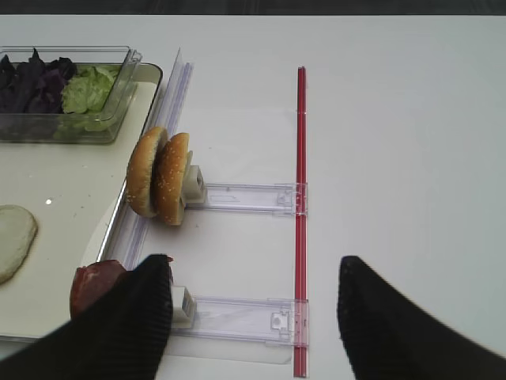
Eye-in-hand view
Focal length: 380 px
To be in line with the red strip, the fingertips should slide 0.046 meters to the right.
